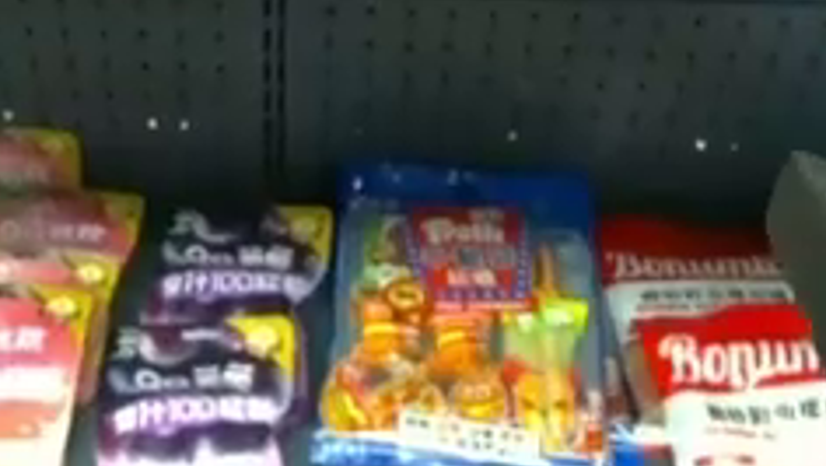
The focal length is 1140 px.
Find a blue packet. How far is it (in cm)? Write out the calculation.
Position in the image: (467, 411)
Edge pixels: (336, 312), (600, 345)
Span in the image = sqrt((600 - 336)^2 + (345 - 312)^2) = 266 px
Actual span: about 15.2 cm
Depth = focal length * actual span / span in the image = 1140 * 15.2 / 266 = 65.1 cm
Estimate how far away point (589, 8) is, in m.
0.67
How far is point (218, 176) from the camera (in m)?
0.78
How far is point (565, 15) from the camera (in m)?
0.68
